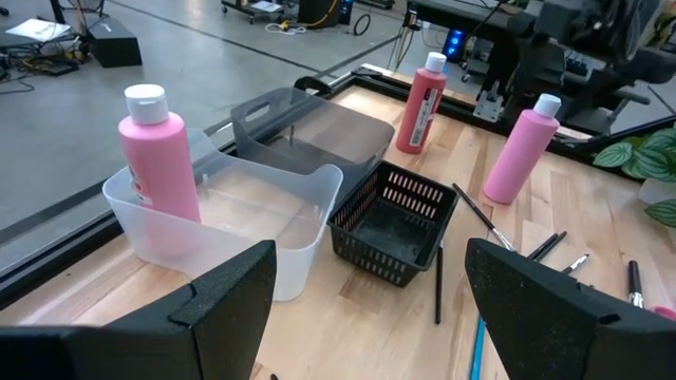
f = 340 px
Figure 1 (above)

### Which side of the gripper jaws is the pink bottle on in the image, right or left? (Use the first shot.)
right

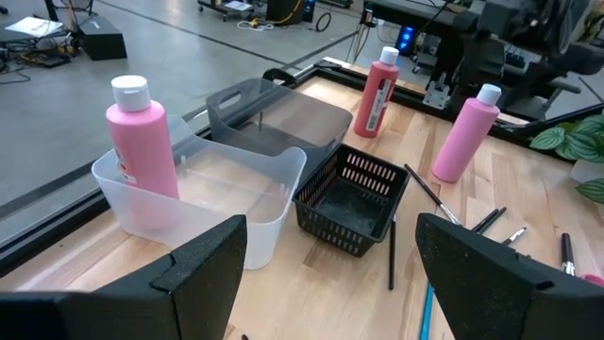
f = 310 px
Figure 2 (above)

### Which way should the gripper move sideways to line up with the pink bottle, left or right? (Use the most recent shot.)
right

